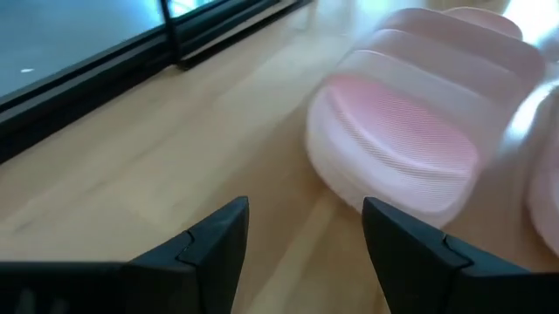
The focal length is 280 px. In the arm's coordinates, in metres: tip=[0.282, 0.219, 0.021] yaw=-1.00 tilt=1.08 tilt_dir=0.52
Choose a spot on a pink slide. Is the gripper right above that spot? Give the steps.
Pink slide: pixel (416, 103)
Spot straight below the gripper: (297, 246)
Error right in the image ≈ 0.055 m
Error up in the image ≈ 0.054 m
Image right, in the arm's axes = (cos(yaw), sin(yaw)) = (cos(-1.00), sin(-1.00)) = (0.540, -0.841)
Image up, in the arm's axes = (-sin(yaw), cos(yaw)) = (0.841, 0.540)
Move = error right × image right + error up × image up = 0.055 × (0.540, -0.841) + 0.054 × (0.841, 0.540) = (0.075, -0.017) m
Goal = tip + move = (0.282, 0.219) + (0.075, -0.017) = (0.357, 0.202) m
Distance to move = √(0.075² + (-0.017)²) = 0.077 m
Lined up (within 0.02 m)? 0.077 ≥ 0.02, so no
